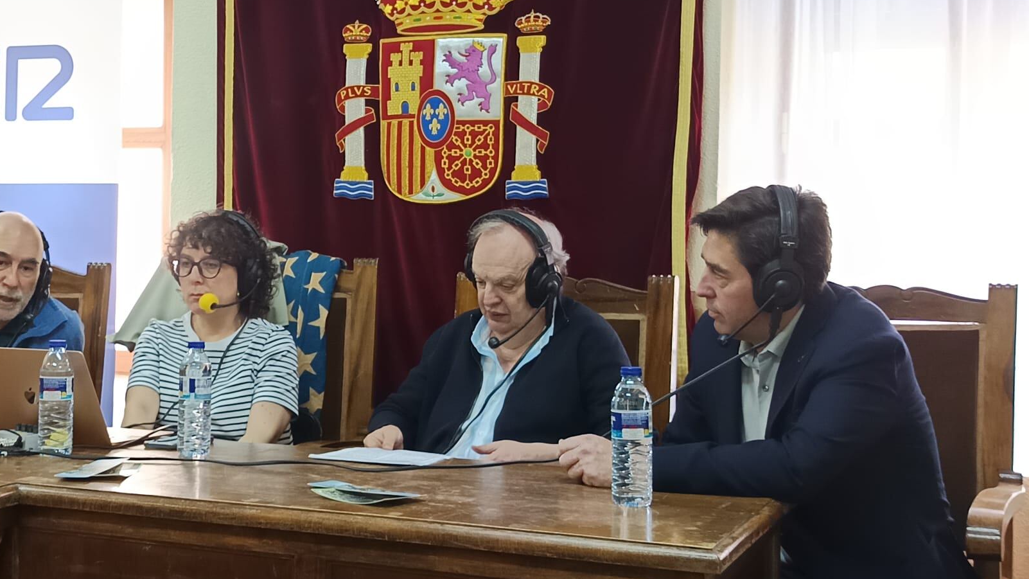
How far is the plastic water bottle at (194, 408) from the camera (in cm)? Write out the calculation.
Endpoints: (195, 340), (195, 460)
Physical size ~ 22.2 cm
Size in pixels = 460 - 340 = 120 px
Focal length ~ 1200 px
Depth = focal length * physical size / size in pixels = 1200 * 22.2 / 120 = 222.0 cm
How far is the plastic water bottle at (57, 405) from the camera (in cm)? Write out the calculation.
Endpoints: (56, 339), (56, 452)
Physical size ~ 20.6 cm
Size in pixels = 452 - 339 = 113 px
Depth = focal length * physical size / size in pixels = 1200 * 20.6 / 113 = 218.8 cm
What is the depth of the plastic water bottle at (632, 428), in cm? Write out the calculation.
Endpoints: (633, 365), (632, 507)
Physical size ~ 21.1 cm
Size in pixels = sqrt((633 - 632)**2 + (507 - 365)**2) = 142 px
Depth = focal length * physical size / size in pixels = 1200 * 21.1 / 142 = 178.3 cm
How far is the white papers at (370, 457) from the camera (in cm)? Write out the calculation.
Endpoints: (309, 454), (440, 462)
Physical size ~ 23.7 cm
Size in pixels = sqrt((440 - 309)**2 + (462 - 454)**2) = 131 px
Depth = focal length * physical size / size in pixels = 1200 * 23.7 / 131 = 217.1 cm
